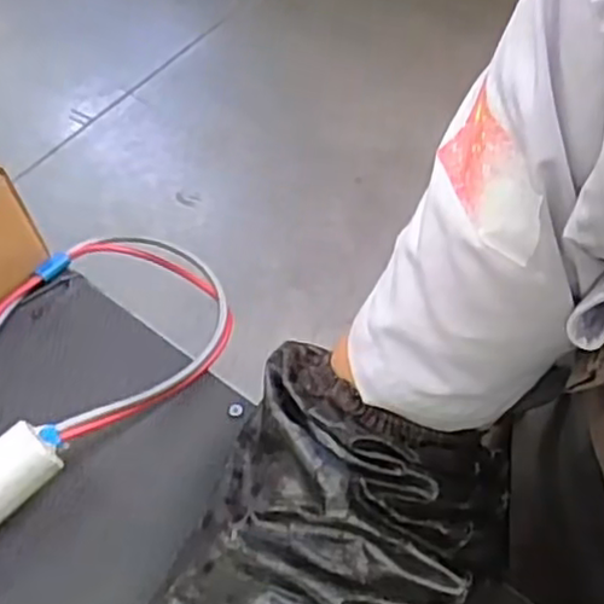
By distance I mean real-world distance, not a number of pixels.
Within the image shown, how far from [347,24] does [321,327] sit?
88.1cm

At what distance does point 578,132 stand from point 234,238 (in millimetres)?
1200

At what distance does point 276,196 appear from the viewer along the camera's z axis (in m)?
1.457

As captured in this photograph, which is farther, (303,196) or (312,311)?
(303,196)

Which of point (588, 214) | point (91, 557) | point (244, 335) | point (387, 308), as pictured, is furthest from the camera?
point (244, 335)

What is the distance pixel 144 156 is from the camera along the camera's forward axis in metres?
1.535

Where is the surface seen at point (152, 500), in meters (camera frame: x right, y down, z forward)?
(-0.071, 0.095, 0.412)

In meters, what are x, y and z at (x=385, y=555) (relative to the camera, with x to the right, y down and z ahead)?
(0.034, 0.098, 0.324)

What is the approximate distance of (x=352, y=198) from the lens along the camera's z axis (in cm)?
140.8

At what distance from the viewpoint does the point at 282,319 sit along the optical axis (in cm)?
130.7

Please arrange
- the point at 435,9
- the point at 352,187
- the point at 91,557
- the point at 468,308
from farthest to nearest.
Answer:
the point at 435,9 > the point at 352,187 > the point at 91,557 > the point at 468,308

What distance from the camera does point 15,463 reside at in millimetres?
383

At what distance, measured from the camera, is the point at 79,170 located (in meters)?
1.502

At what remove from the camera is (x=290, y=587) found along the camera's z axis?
1.034 feet

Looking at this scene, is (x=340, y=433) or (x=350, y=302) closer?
(x=340, y=433)

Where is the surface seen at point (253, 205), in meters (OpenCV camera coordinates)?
(-0.087, -0.179, 1.451)

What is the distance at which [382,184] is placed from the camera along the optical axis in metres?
1.414

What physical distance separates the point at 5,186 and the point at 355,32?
1.537 m

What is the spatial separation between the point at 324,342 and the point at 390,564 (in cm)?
97.1

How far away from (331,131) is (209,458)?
1201 mm

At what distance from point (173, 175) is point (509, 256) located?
130.0cm

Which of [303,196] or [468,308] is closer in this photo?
[468,308]

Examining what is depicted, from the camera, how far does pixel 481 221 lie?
0.261m
